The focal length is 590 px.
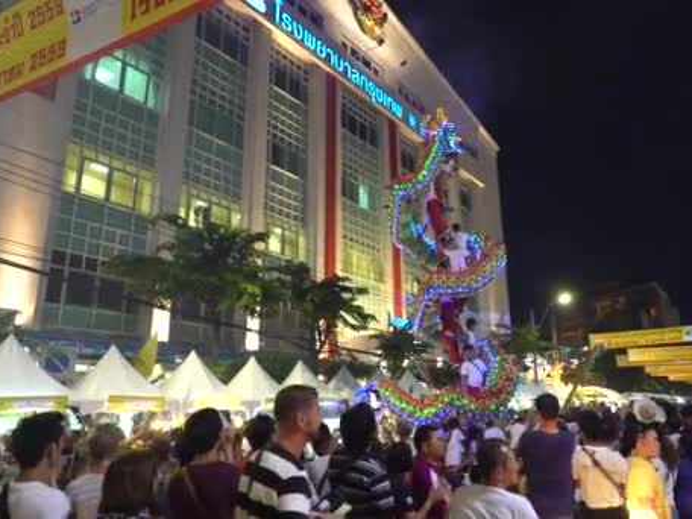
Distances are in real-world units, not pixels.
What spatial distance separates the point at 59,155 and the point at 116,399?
45.8 feet

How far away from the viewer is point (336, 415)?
1972 cm

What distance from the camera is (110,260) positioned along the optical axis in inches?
900

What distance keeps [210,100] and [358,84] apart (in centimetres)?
1311

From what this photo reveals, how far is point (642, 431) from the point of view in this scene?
206 inches

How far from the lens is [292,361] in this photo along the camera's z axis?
2339cm

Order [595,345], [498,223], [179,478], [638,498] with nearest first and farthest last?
1. [179,478]
2. [638,498]
3. [595,345]
4. [498,223]

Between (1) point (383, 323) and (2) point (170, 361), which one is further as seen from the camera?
(1) point (383, 323)

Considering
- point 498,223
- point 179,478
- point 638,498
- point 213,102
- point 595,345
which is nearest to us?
point 179,478

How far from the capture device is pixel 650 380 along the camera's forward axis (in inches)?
2393

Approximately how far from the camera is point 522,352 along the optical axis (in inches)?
1584

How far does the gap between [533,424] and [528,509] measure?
264 inches

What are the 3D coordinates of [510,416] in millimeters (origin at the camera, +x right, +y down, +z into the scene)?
(4427, 4216, 15754)

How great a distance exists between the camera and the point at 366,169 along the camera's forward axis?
42.5 meters

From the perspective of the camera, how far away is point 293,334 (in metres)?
32.1

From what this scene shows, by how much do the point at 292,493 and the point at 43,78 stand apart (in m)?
5.75

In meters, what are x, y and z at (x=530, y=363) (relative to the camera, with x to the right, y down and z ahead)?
(13.93, 7.84, 44.22)

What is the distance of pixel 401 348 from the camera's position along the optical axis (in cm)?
2913

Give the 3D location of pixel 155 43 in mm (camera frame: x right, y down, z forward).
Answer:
(-9093, -10363, 28976)

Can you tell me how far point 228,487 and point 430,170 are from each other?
12.5m

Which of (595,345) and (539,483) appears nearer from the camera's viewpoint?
(539,483)

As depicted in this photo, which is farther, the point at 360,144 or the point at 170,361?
the point at 360,144

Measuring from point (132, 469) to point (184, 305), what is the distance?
24.2 m
